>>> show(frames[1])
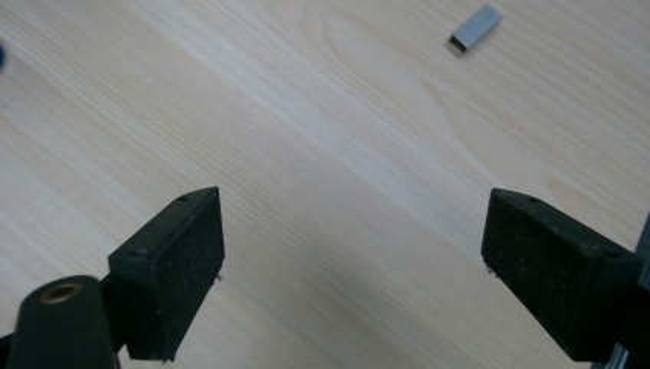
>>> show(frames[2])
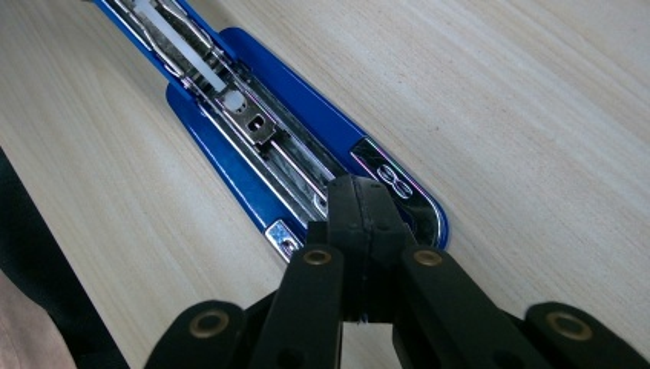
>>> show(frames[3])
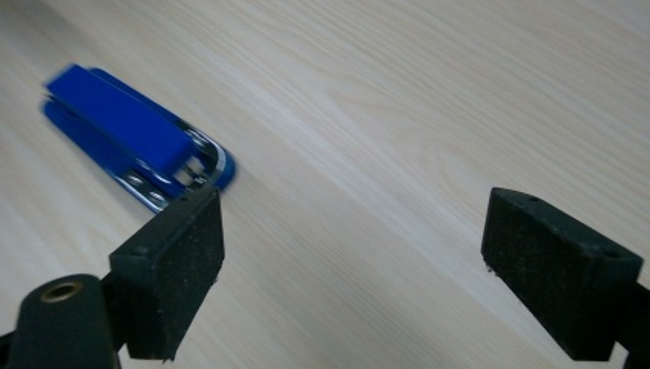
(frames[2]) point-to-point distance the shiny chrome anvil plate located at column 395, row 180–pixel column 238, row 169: 0.068 meters
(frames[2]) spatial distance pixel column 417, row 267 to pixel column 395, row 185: 0.061 meters
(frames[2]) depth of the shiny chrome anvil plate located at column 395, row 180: 0.128 meters
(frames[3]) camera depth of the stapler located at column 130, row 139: 0.180 meters
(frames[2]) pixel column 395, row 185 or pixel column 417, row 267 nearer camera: Pixel column 417, row 267
